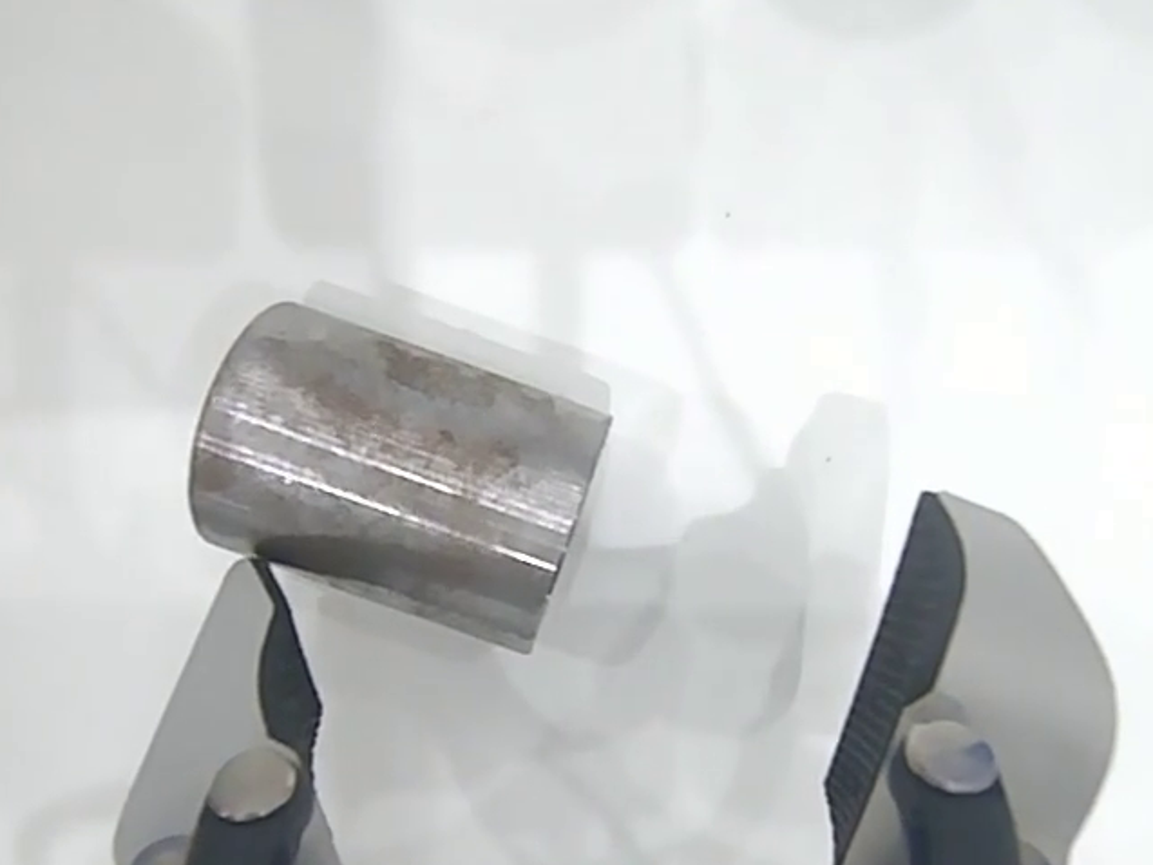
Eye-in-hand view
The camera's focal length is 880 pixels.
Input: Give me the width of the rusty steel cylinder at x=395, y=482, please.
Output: Looks like 0.035 meters.
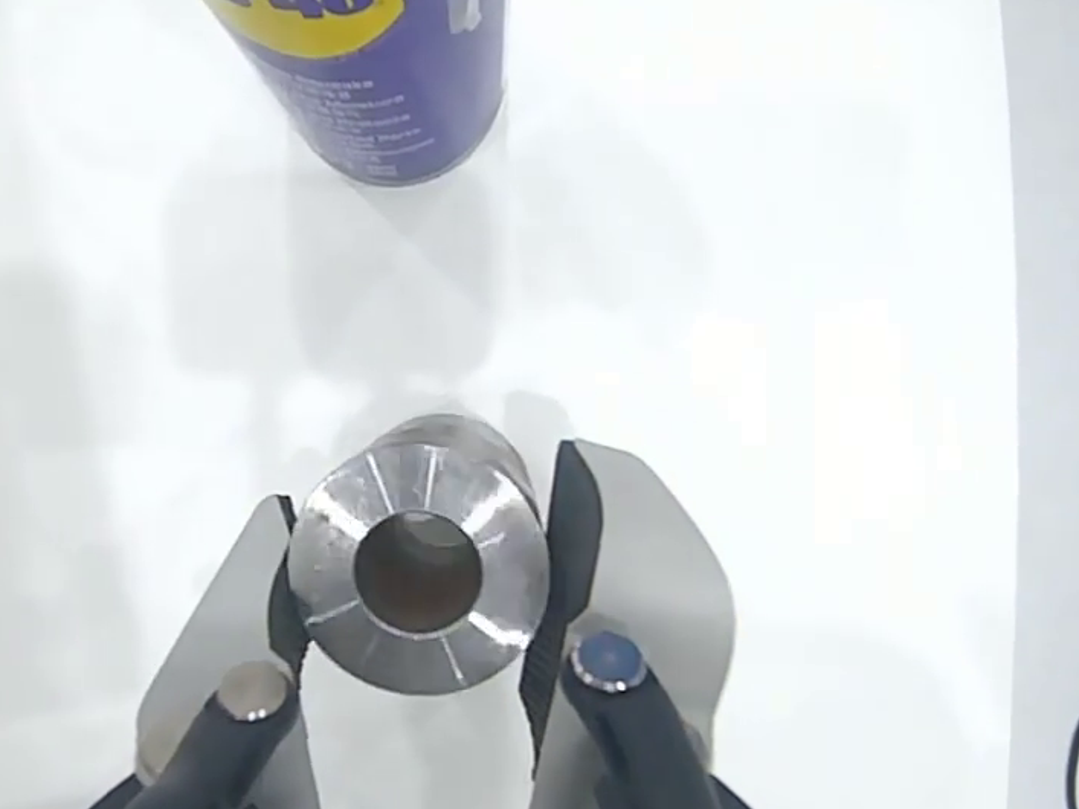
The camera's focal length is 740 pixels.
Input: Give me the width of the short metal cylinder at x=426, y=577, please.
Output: Looks like 0.035 meters.
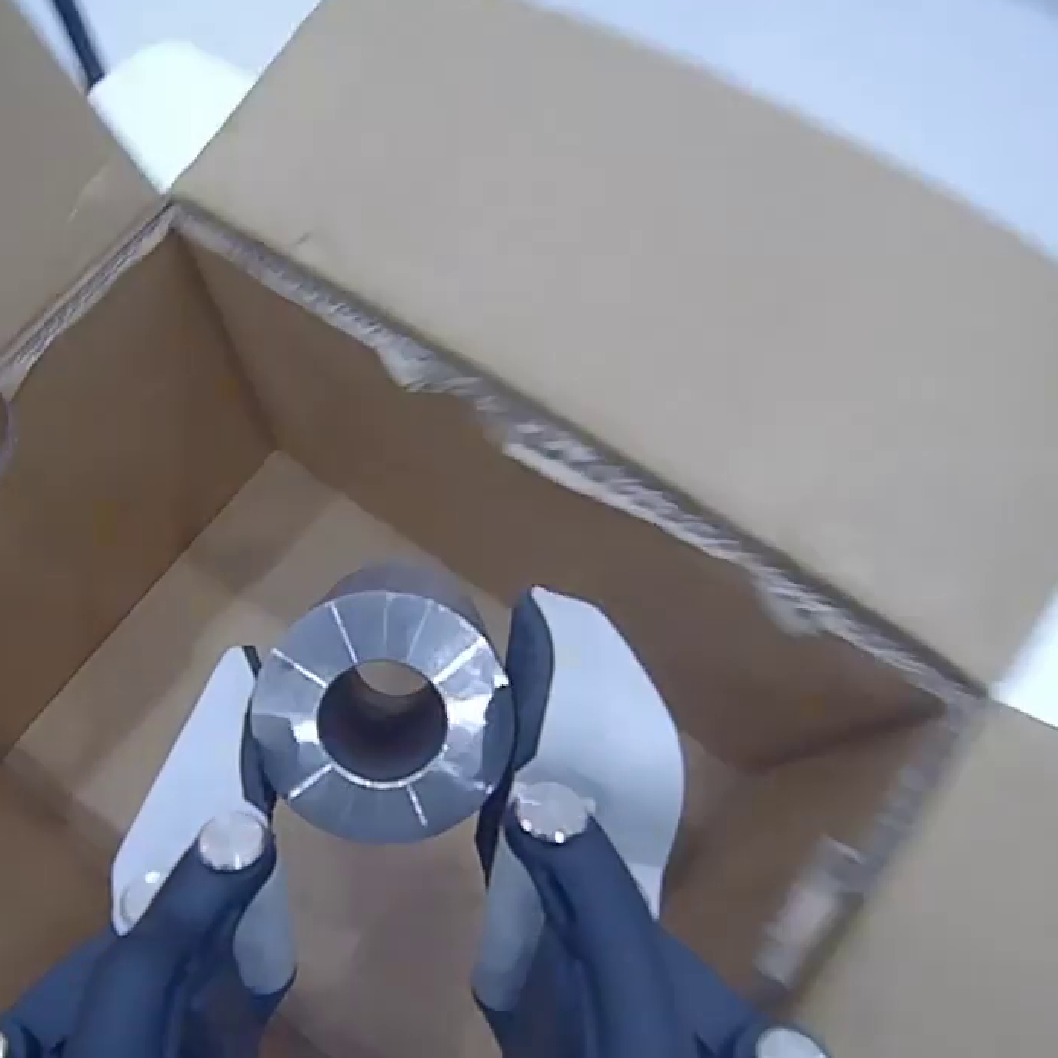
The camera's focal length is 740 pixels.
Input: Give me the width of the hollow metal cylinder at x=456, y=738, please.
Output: Looks like 0.036 meters.
